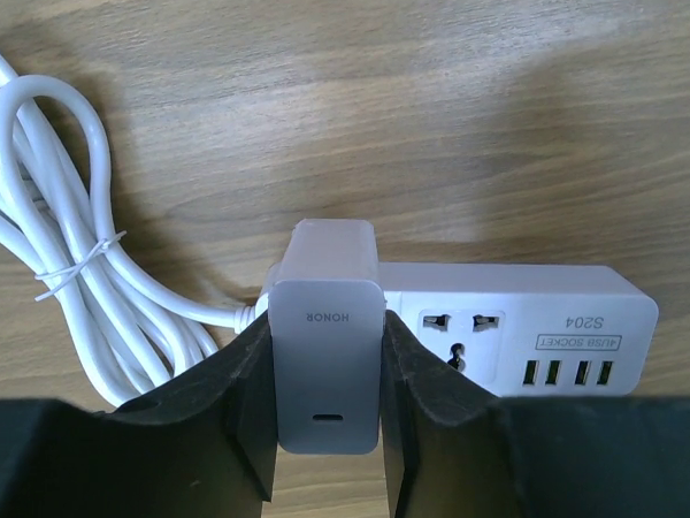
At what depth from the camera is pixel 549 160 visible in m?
0.18

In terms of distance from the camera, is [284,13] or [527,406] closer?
[527,406]

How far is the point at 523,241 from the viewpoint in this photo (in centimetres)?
19.5

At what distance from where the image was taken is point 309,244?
0.15 metres

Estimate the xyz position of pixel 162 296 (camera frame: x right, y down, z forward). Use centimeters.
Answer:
(-7.5, 1.5, 18.5)

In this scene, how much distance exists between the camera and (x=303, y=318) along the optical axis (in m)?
0.12

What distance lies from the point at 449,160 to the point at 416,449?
0.453ft

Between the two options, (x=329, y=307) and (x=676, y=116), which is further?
(x=676, y=116)

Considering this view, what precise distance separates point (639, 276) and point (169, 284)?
0.699 ft

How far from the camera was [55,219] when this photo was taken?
0.549 feet

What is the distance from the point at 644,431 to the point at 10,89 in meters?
0.18

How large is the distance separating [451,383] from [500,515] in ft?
0.14

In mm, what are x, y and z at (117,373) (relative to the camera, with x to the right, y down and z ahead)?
(-98, 49, 192)

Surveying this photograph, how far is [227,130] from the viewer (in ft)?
0.59

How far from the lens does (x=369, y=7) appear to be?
0.542 ft

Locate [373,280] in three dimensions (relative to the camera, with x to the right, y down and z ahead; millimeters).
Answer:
(7, 6, 119)

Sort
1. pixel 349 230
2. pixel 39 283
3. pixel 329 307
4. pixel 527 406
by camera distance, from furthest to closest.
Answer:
pixel 39 283 → pixel 349 230 → pixel 329 307 → pixel 527 406

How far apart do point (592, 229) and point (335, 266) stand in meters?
0.13

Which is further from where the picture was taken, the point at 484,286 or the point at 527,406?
the point at 484,286

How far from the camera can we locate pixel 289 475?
9.55 inches

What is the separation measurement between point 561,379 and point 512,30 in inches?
5.43

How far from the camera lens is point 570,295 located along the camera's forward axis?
17.1 centimetres

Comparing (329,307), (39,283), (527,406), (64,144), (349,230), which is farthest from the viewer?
(39,283)
